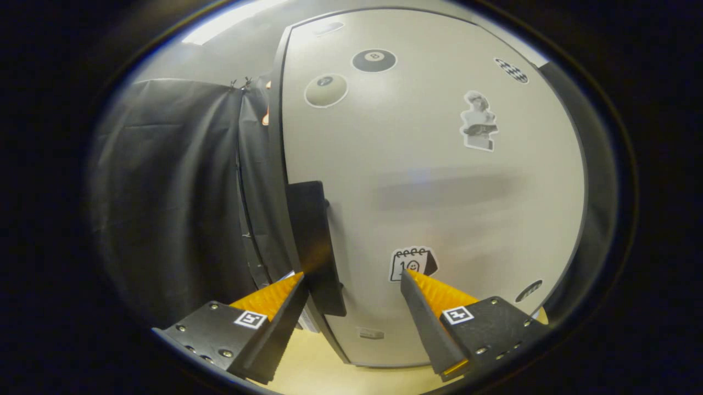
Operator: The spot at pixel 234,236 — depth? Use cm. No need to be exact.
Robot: The depth is 79cm.
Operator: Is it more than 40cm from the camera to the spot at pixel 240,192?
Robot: yes
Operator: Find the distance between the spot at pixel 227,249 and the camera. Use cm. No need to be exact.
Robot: The depth is 74cm.
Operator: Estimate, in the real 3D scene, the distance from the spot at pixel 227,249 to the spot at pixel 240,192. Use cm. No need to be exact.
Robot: Roughly 36cm in a straight line.
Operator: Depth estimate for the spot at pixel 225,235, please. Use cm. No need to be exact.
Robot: Roughly 75cm.
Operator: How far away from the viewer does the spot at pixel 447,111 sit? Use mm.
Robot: Depth: 147mm.
